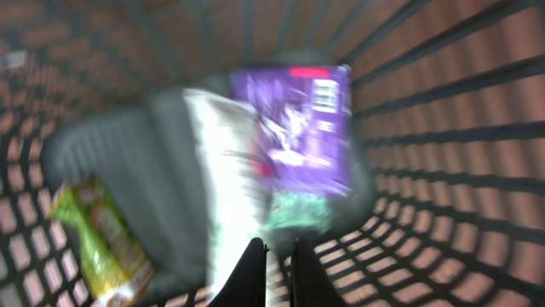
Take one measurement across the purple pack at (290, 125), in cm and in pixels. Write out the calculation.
True size ≈ 12.7 cm
Endpoints: (290, 66), (290, 190)
Size in pixels = 190 - 66 = 124 px
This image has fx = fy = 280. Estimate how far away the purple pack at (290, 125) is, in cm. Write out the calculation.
Distance = focal length · true size / size in pixels = 280 · 12.7 / 124 = 28.7 cm
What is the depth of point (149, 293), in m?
0.320
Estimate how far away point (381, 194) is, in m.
0.330
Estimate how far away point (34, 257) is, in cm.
25.7
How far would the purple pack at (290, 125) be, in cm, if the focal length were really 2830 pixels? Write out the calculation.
Distance = focal length · true size / size in pixels = 2830 · 12.7 / 124 = 289.8 cm
